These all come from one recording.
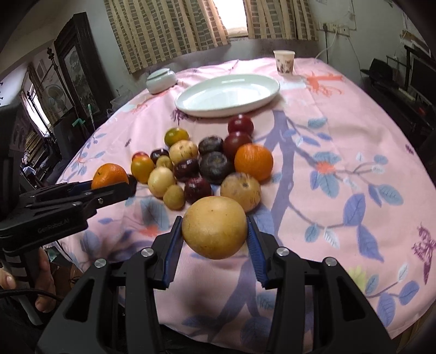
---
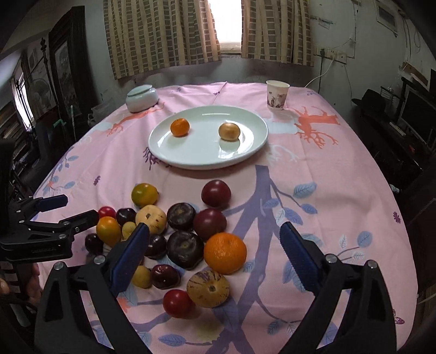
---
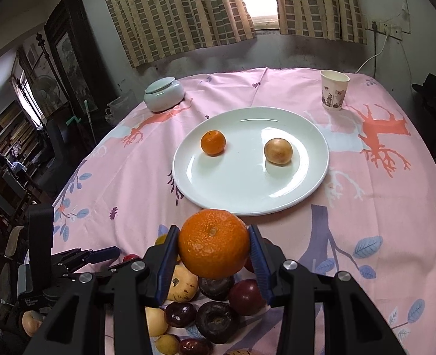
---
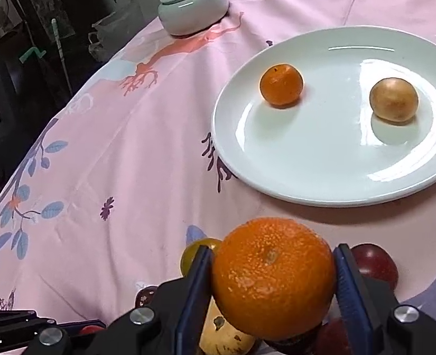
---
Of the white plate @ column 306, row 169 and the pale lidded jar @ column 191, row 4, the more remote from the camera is the pale lidded jar.
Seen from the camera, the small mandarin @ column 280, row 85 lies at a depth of 12.2 inches.
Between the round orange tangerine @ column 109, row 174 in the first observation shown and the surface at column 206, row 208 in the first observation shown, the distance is 4.4 inches.
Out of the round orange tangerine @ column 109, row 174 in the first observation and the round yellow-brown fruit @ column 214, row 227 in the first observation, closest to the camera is the round yellow-brown fruit.
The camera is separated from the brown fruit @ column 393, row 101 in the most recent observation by 9.6 inches.
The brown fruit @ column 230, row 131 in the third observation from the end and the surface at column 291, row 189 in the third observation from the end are 6.6 inches apart.
